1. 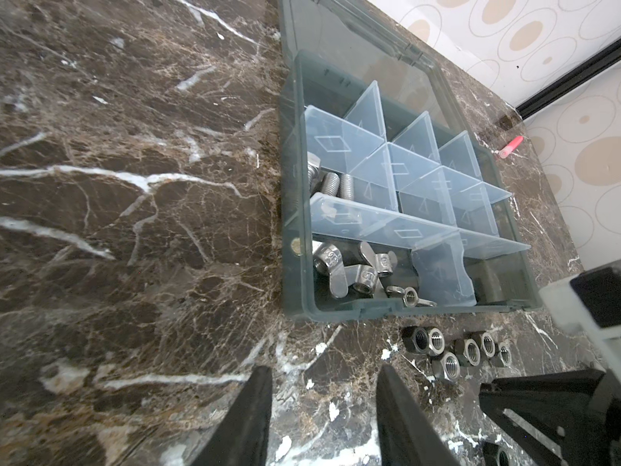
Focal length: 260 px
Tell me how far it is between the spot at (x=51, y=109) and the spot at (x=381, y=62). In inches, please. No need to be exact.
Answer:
Roughly 15 in.
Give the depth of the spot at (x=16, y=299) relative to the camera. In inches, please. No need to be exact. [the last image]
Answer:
Roughly 5 in.
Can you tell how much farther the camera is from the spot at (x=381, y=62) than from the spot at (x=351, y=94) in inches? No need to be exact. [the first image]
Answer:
Roughly 5 in.
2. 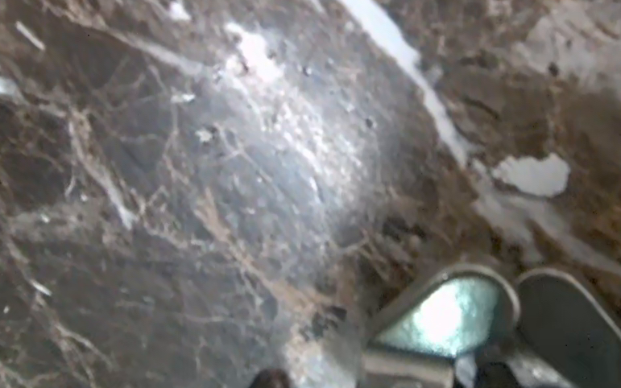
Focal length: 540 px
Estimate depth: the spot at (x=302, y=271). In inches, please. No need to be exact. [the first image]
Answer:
Roughly 6 in.
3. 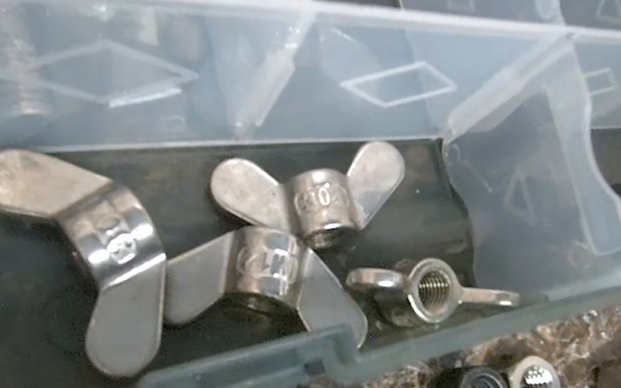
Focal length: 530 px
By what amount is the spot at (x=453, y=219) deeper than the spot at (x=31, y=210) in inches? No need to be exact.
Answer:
Roughly 2 in.
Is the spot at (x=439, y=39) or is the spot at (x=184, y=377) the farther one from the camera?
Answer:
The spot at (x=439, y=39).
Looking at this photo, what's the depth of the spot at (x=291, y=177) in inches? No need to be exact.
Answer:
Roughly 6 in.
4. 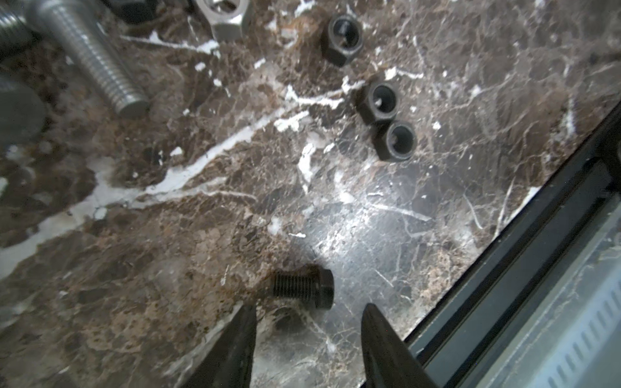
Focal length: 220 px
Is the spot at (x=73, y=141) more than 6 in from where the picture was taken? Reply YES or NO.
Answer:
NO.
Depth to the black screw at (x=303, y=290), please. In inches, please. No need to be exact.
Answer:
Roughly 4 in.
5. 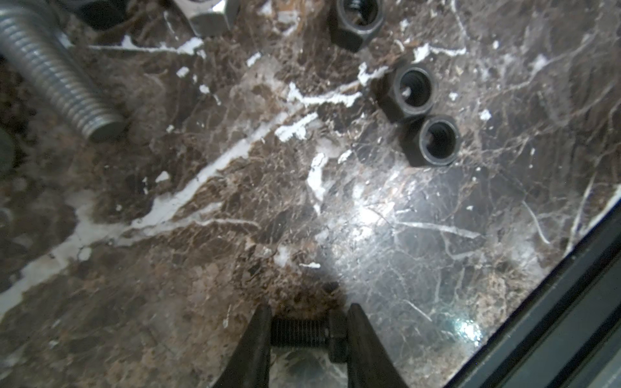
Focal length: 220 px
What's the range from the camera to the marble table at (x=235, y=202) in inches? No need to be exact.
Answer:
Roughly 4 in.
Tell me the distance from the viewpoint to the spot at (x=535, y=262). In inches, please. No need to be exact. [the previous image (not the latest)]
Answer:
Roughly 6 in.
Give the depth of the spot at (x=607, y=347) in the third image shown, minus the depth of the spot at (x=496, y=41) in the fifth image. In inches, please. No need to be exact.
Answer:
3 in.
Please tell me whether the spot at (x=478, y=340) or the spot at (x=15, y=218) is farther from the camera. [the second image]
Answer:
The spot at (x=15, y=218).
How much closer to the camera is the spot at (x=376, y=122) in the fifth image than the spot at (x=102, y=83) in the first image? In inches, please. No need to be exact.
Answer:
3 in.
